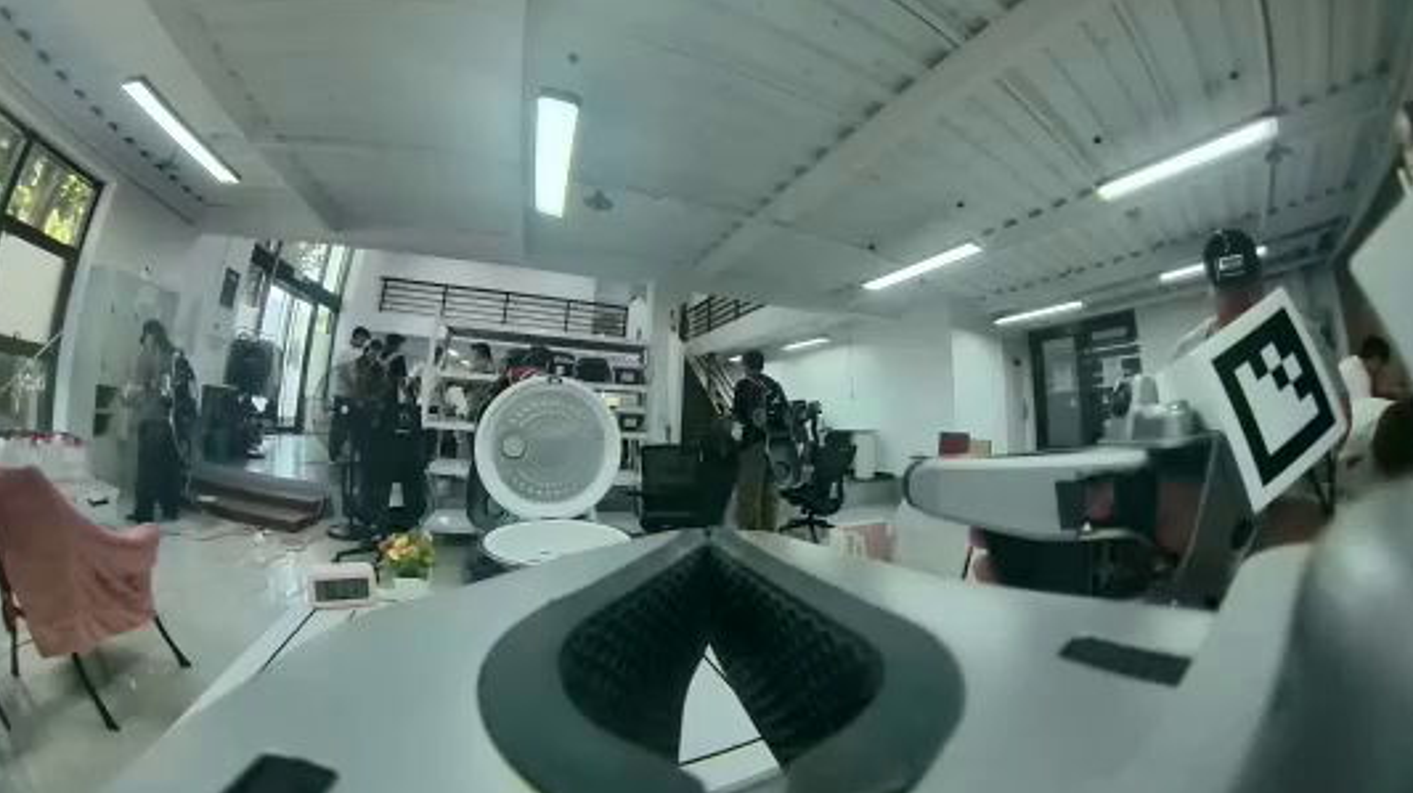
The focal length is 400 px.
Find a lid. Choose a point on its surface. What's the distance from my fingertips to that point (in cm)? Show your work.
Where the fingertips would meet: pixel (731, 525), depth ≈ 11.0 cm
Lid: pixel (547, 441), depth ≈ 71.9 cm
Forward = object depth - fingertip depth = 71.9 - 11.0 = 60.9 cm
Right of the fingertips ≈ -30.5 cm
Down from the fingertips ≈ 13.6 cm
Straight-line distance = sqrt(forward^2 + right^2 + down^2) = sqrt(60.9^2 + (-30.5)^2 + 13.6^2) = 69.5 cm
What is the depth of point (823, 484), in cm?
374.3
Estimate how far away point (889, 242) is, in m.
3.732
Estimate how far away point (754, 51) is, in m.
1.703
